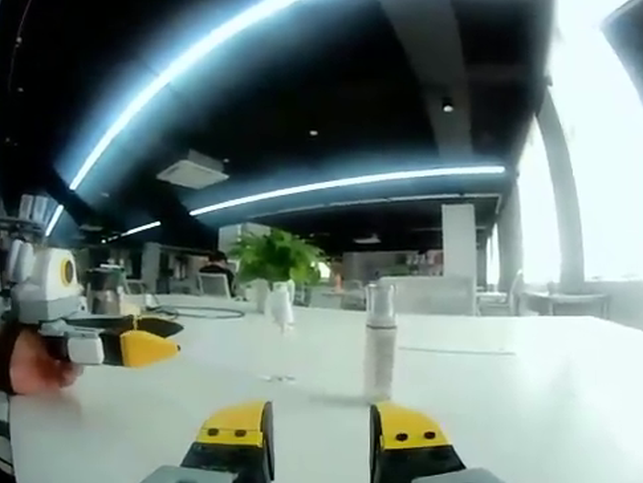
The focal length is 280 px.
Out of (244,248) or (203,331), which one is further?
(244,248)

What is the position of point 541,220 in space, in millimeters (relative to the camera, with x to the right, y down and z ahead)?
(2478, -311, 2477)

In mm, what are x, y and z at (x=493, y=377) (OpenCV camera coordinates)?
(228, 174, 288)

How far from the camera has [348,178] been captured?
4.201 m

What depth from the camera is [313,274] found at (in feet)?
3.335

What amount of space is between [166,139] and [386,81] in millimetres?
2795

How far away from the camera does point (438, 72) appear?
213.8 centimetres

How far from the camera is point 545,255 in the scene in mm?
2339

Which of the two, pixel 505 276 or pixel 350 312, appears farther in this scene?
pixel 505 276

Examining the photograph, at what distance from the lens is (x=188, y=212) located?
5.201 meters

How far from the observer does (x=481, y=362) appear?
359mm

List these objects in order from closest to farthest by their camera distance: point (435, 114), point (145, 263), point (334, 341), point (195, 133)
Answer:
point (334, 341)
point (435, 114)
point (195, 133)
point (145, 263)

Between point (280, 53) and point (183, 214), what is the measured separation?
13.320 ft

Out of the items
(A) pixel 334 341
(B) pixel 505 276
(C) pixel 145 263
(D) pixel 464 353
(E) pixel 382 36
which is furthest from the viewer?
(C) pixel 145 263

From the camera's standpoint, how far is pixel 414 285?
1262 mm

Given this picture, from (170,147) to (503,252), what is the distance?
18.394 ft

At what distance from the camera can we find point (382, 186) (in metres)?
4.513

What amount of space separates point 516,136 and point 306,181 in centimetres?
317.5

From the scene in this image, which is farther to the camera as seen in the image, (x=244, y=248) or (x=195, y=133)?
(x=195, y=133)

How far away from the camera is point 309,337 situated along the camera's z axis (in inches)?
24.13

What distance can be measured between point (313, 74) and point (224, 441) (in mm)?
2846

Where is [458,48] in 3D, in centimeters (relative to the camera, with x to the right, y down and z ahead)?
(114.5, -172.2, 180.9)

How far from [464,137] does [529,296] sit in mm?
2104
